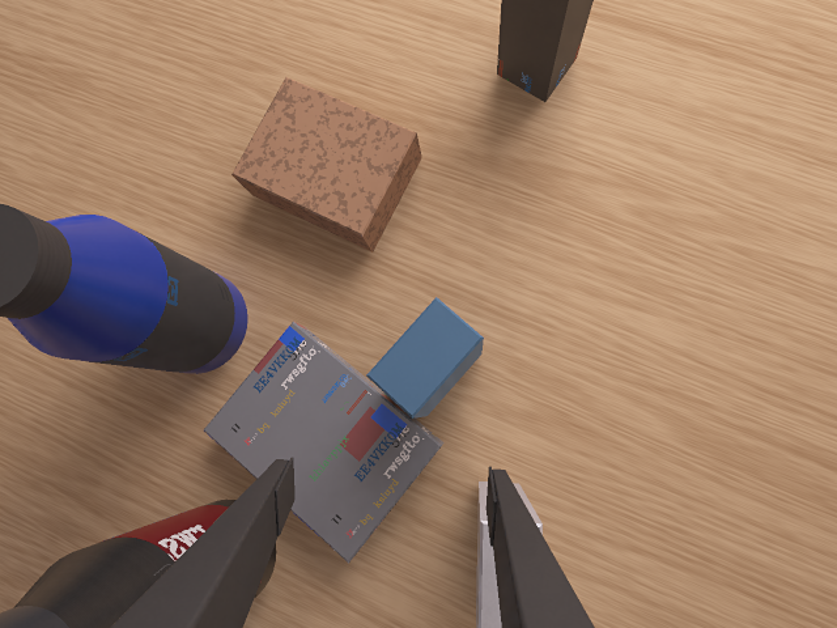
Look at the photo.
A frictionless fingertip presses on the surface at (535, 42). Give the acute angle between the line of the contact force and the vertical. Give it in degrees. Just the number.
90

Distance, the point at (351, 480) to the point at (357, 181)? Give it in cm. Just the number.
13

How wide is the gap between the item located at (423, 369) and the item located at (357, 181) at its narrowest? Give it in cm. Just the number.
5

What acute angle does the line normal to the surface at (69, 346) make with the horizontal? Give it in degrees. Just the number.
26

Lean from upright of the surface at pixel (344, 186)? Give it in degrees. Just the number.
90

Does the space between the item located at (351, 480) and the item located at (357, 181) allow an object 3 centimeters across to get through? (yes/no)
yes

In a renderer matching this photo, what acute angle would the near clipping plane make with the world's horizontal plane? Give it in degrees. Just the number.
11

